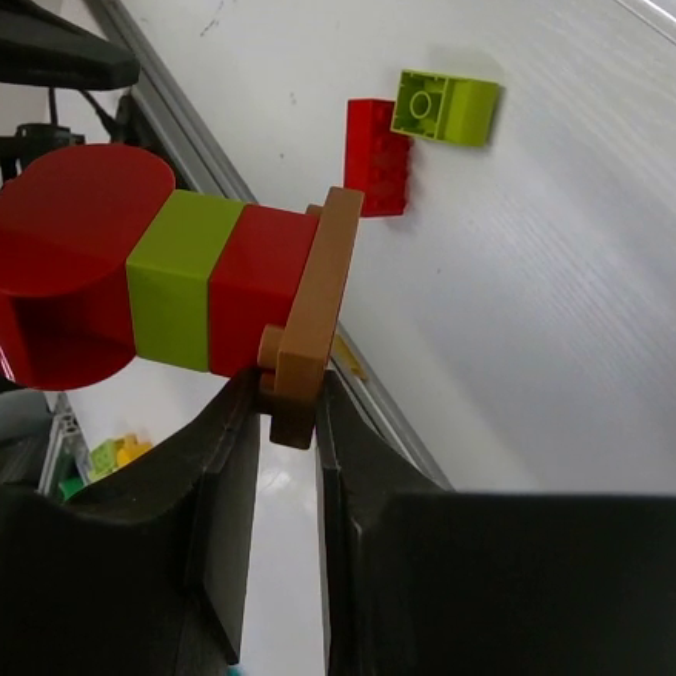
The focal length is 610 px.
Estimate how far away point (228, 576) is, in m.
0.10
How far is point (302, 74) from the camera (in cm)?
40.4
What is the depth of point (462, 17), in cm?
30.3
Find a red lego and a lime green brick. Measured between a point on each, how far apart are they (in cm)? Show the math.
Red lego: at (376, 171), depth ≈ 33.0 cm
Lime green brick: at (173, 259), depth ≈ 13.4 cm
Difference in the image plane ≈ 9.0 cm
Depth difference = 33.0 - 13.4 = 19.6 cm
Total distance = √(difference in the image plane² + depth difference²) = √(9.0² + 19.6²) = 21.6 cm
